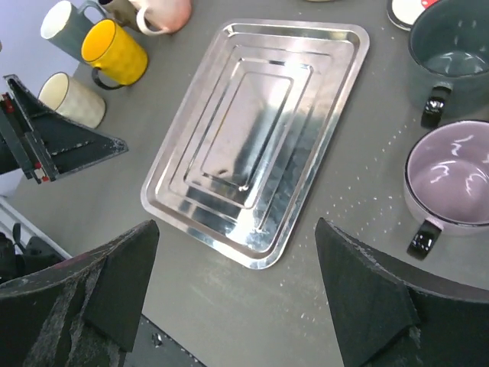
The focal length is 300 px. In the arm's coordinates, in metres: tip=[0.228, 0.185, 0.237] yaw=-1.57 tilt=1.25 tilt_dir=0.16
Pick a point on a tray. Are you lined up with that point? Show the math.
Tray: pixel (233, 170)
Going straight down, the gripper lands at: (323, 263)
Gap right in the image ≈ -0.116 m
Gap up in the image ≈ 0.134 m
Image right, in the arm's axes = (cos(yaw), sin(yaw)) = (cos(-1.57), sin(-1.57)) = (0.001, -1.000)
Image up, in the arm's axes = (-sin(yaw), cos(yaw)) = (1.000, 0.001)
Move = gap right · image right + gap up · image up = -0.116 · (0.001, -1.000) + 0.134 · (1.000, 0.001) = (0.134, 0.116) m
Goal = tip + move = (0.228, 0.185) + (0.134, 0.116) = (0.362, 0.301) m
Length of the move = √(0.134² + 0.116²) = 0.177 m
Lined up (within 0.02 m)? 0.177 ≥ 0.02, so no
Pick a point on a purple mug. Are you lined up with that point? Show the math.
Purple mug: pixel (447, 164)
Going straight down, the gripper lands at: (323, 263)
Gap right in the image ≈ 0.140 m
Gap up in the image ≈ 0.097 m
Image right, in the arm's axes = (cos(yaw), sin(yaw)) = (cos(-1.57), sin(-1.57)) = (0.001, -1.000)
Image up, in the arm's axes = (-sin(yaw), cos(yaw)) = (1.000, 0.001)
Move = gap right · image right + gap up · image up = 0.140 · (0.001, -1.000) + 0.097 · (1.000, 0.001) = (0.097, -0.140) m
Goal = tip + move = (0.228, 0.185) + (0.097, -0.140) = (0.325, 0.045) m
Length of the move = √(0.097² + (-0.140)²) = 0.170 m
Lined up (within 0.02 m)? 0.170 ≥ 0.02, so no
